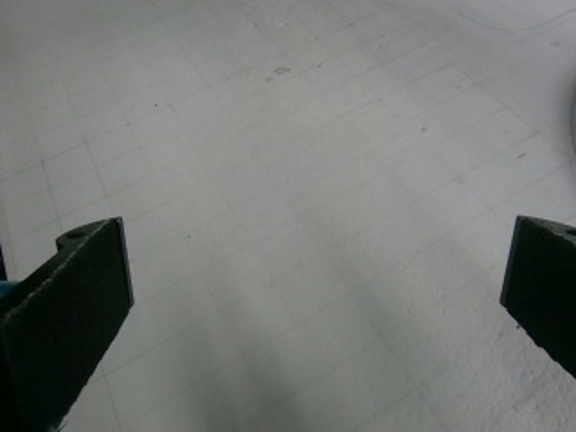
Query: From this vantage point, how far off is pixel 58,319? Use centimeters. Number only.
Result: 6.6
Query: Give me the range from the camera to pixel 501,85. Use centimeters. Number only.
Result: 20.1
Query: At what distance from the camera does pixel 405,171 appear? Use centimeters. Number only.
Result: 17.8
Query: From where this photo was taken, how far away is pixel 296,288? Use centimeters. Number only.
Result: 15.4
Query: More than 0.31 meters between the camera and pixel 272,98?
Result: no
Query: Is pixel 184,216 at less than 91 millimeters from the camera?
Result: no
